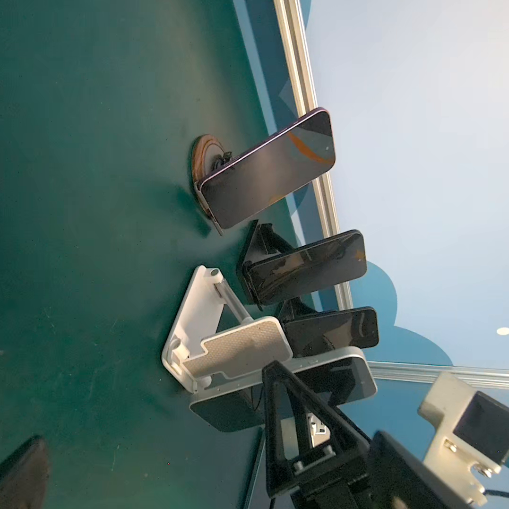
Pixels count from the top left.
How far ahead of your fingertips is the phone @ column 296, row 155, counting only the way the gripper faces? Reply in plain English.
The gripper's remaining advance to be level with the phone @ column 296, row 155 is 10.3 in.

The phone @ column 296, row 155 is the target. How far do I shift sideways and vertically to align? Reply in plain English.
The end effector points straight at the phone @ column 296, row 155 after shifting 3.4 in to the right and 1.0 in up.

